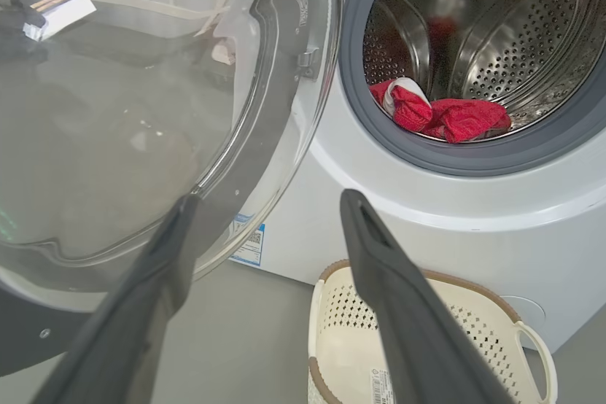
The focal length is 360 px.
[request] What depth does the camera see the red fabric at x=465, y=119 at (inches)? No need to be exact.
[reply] 20in or so.
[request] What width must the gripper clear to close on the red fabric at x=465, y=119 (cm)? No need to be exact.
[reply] 6cm wide.
